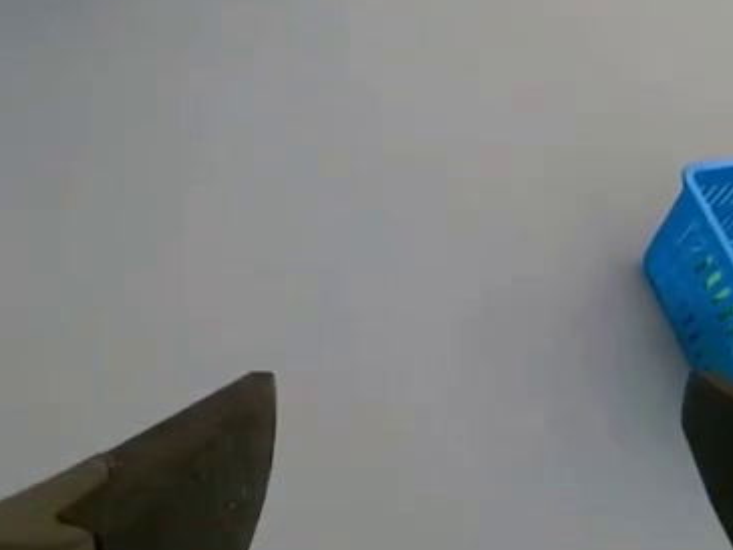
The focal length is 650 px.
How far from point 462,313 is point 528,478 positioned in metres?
0.066

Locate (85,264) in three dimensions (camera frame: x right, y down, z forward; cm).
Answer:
(-9.6, -0.3, 23.2)

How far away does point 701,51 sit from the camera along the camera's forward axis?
1.195ft

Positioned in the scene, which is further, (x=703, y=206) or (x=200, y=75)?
(x=200, y=75)

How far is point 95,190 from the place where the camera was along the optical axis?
0.246 meters

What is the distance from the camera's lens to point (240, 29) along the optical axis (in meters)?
0.297

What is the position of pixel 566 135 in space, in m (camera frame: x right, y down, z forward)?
(0.098, -0.067, 0.310)

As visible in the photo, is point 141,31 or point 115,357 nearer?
point 115,357

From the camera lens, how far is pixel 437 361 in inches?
9.50

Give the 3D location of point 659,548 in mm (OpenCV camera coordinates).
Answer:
(106, 99, 224)

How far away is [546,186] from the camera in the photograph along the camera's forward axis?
0.292 metres

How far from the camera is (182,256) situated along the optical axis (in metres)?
0.241

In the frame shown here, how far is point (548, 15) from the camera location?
13.75 inches

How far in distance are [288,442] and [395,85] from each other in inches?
6.71

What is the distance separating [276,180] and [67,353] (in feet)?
0.327

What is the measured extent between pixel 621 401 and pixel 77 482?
224mm

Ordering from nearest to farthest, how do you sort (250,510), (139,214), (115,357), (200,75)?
(250,510) < (115,357) < (139,214) < (200,75)

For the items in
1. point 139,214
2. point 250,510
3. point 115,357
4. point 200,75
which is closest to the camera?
point 250,510

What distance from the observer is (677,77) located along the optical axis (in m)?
0.349

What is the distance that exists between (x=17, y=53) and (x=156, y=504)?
0.836ft

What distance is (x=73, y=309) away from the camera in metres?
0.224

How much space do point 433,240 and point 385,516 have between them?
110 mm
